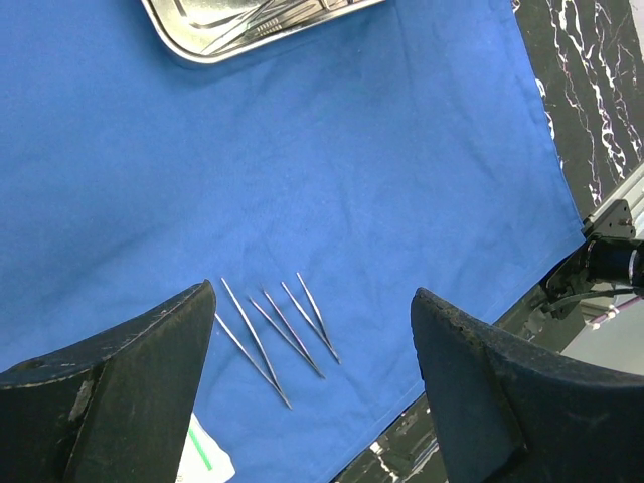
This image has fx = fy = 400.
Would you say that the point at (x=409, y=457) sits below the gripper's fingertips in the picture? Yes
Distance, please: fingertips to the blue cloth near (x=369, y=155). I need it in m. Approximately 0.245 meters
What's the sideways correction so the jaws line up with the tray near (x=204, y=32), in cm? Left by 8.3 centimeters
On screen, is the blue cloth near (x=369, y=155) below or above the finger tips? Above
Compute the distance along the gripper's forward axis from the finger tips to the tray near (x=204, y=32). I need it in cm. Approximately 22.9 centimeters
